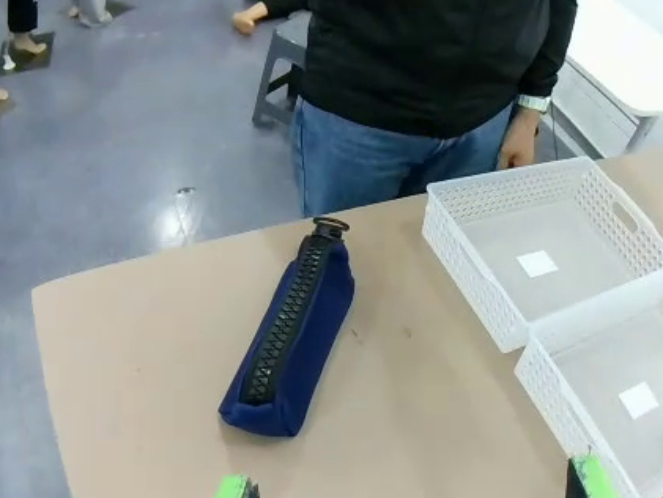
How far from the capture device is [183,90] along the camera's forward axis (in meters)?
2.344

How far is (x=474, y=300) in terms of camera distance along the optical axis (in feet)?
2.052

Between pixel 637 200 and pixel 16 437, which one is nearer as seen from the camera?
pixel 637 200

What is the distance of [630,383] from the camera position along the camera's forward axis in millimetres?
591

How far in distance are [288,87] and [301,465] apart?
76.78 inches

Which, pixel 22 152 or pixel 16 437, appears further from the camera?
pixel 22 152

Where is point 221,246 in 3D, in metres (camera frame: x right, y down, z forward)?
(-0.127, -0.004, 0.649)

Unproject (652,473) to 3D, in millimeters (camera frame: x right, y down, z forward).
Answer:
(349, 240, 516)

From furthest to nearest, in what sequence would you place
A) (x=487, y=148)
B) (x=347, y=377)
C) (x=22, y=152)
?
(x=22, y=152) > (x=487, y=148) > (x=347, y=377)

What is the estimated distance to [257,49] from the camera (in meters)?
2.620

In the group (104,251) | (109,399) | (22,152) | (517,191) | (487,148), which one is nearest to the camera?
(109,399)

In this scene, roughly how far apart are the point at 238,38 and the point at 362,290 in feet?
7.749

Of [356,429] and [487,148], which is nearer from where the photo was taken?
[356,429]

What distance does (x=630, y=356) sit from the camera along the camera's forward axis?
0.617 meters

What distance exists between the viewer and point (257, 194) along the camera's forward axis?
1978mm

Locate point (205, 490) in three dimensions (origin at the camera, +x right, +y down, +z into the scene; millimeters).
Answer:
(-114, 210, 461)

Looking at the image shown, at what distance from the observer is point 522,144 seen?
0.951m

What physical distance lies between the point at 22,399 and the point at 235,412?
47.18 inches

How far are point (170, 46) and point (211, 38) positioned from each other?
0.683 ft

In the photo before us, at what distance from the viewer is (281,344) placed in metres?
0.467

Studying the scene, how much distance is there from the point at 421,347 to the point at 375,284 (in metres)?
0.093

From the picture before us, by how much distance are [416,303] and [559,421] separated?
206 mm

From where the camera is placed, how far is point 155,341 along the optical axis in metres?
0.555
